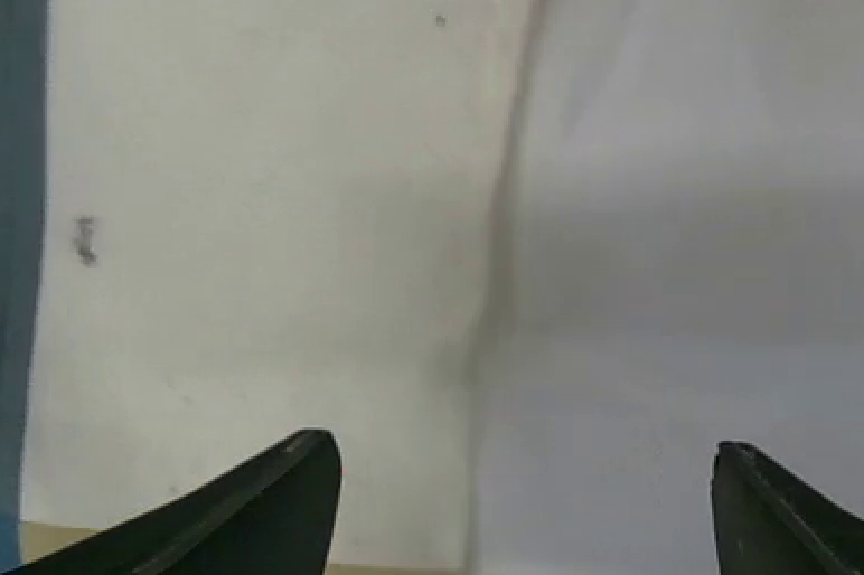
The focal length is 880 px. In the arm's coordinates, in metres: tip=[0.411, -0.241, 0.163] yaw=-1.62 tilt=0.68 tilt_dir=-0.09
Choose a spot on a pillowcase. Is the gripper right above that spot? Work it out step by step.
Pillowcase: at (267, 193)
Going straight down, the gripper lands at: (521, 380)
Gap right in the picture ≈ -0.055 m
Gap up in the picture ≈ 0.043 m
Picture right, in the arm's axes = (cos(yaw), sin(yaw)) = (cos(-1.62), sin(-1.62)) = (-0.049, -0.999)
Picture up, in the arm's axes = (-sin(yaw), cos(yaw)) = (0.999, -0.049)
Move = gap right * picture right + gap up * picture up = -0.055 * (-0.049, -0.999) + 0.043 * (0.999, -0.049) = (0.046, 0.053) m
Goal = tip + move = (0.411, -0.241) + (0.046, 0.053) = (0.457, -0.188) m
Distance to move = sqrt(0.046^2 + 0.053^2) = 0.070 m
Lined up (within 0.02 m)? 0.070 >= 0.02, so no
